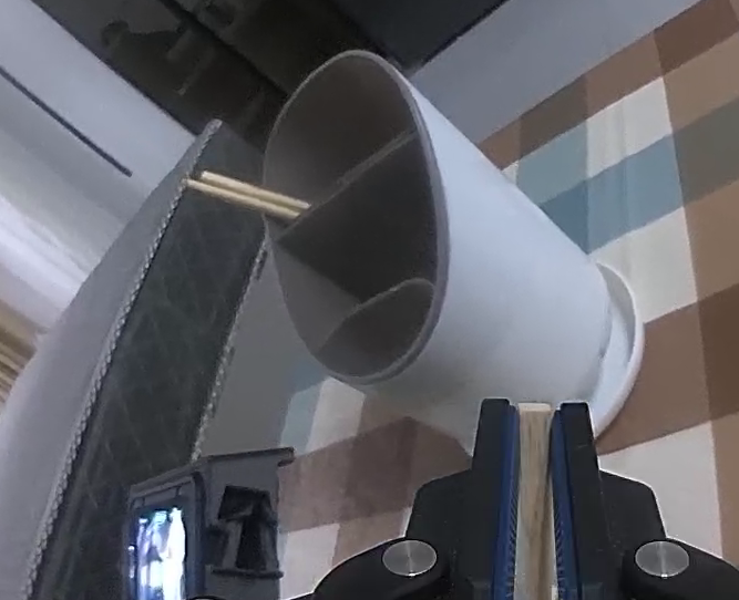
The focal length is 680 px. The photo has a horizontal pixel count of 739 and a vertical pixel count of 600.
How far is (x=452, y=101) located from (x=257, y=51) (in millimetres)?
827

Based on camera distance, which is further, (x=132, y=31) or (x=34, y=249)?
(x=34, y=249)

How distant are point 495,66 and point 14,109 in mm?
2033

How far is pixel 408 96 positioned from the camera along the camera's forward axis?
0.25 meters

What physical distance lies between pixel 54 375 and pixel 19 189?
1.63 metres

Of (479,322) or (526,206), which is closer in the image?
(479,322)

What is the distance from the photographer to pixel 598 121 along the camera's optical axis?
431mm

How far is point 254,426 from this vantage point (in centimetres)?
103.0

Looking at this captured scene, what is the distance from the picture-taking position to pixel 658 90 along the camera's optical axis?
0.39m

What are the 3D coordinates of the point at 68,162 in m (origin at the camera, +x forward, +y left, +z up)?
(2.642, 1.294, 0.535)

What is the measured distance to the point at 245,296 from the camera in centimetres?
113.9

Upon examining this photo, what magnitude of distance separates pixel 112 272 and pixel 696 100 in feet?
3.93

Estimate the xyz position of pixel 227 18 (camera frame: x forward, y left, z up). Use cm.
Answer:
(203.4, 49.0, 87.6)

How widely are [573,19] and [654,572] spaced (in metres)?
1.50

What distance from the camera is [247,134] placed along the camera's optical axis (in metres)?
2.38

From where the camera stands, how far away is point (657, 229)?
1.089ft

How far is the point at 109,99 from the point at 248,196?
2353 mm

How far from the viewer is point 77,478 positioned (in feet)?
2.67

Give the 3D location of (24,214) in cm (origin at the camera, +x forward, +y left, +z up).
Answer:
(258.1, 146.0, 31.5)

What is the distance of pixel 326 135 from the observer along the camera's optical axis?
30.8 cm

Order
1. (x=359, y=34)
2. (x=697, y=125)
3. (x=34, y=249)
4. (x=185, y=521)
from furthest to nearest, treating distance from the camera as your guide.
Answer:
(x=34, y=249), (x=359, y=34), (x=697, y=125), (x=185, y=521)

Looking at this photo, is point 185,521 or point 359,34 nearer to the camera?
point 185,521

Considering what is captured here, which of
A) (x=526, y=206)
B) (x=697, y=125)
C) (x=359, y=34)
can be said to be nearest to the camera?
(x=526, y=206)
